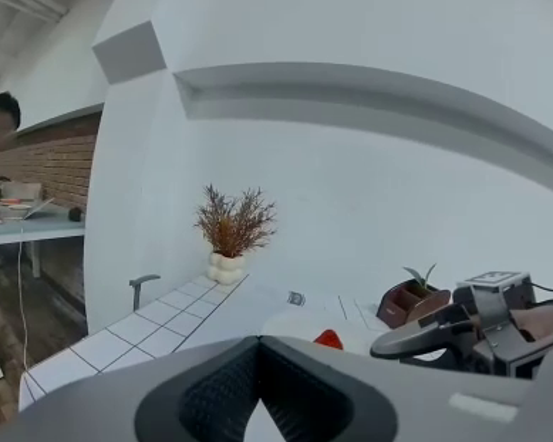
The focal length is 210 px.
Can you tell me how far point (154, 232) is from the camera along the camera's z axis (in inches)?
32.45

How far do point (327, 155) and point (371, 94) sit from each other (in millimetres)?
294

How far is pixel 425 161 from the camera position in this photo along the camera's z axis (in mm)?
679

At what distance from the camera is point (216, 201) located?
54.9cm

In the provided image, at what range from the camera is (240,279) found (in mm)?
619

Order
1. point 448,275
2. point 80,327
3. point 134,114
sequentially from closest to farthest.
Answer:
point 448,275 → point 134,114 → point 80,327

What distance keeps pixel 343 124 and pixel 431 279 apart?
65.0cm

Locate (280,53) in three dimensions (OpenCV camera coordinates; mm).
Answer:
(21, -566, 627)

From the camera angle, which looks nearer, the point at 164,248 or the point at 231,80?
the point at 231,80

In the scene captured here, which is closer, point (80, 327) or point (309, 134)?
point (309, 134)

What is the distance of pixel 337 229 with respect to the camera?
2.471ft

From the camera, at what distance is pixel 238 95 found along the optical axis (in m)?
0.83

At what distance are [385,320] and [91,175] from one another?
4.277 ft

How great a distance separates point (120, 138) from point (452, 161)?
1314 millimetres

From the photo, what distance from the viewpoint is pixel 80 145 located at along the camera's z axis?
3.721ft

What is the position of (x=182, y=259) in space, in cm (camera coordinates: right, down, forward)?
(-42.5, 17.2, 90.5)

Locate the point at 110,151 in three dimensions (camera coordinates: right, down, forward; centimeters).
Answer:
(-72.7, -32.1, 77.7)

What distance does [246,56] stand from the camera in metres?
0.65

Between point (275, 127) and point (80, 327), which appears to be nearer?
point (275, 127)

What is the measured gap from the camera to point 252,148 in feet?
2.69

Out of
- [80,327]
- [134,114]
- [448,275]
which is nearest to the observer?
[448,275]

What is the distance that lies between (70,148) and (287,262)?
1.77 m

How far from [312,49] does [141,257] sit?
3.263 ft
